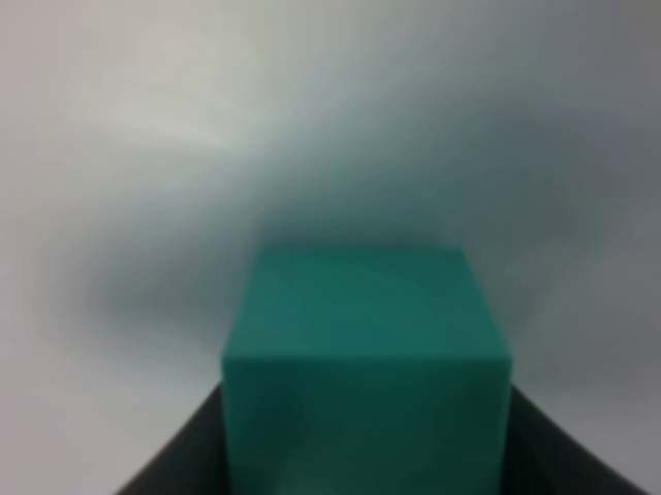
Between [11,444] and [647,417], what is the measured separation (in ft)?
0.410

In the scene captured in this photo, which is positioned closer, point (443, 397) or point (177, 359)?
point (443, 397)

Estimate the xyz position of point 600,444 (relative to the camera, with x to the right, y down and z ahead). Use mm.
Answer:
(45, 33, 107)

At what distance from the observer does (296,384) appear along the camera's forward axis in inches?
3.63

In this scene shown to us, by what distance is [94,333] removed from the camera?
127 millimetres

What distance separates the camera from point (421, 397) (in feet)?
0.307

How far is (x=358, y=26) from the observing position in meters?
0.105

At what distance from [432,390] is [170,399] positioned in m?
0.064

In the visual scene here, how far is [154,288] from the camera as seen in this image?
0.123 m

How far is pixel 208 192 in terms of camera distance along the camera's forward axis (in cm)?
11.6

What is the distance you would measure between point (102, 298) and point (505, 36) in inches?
3.48

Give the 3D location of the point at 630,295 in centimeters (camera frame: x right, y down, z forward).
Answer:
(5.8, 0.9, 12.5)

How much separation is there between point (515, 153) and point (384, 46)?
0.099 feet

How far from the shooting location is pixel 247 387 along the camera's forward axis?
9.2 cm

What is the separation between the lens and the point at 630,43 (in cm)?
10.7

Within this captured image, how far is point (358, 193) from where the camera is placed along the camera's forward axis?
0.116 metres

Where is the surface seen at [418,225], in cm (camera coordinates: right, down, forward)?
(1.6, -0.4, 11.9)

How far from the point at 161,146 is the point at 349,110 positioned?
34mm

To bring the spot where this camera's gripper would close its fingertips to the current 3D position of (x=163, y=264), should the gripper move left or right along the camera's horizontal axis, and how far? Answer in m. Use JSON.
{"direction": "left", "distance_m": 0.035}

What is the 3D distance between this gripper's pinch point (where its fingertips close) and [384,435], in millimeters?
26

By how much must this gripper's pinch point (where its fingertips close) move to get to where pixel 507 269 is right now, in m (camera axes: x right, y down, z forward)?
(0.031, -0.026, 0.002)

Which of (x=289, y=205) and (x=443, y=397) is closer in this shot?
(x=443, y=397)
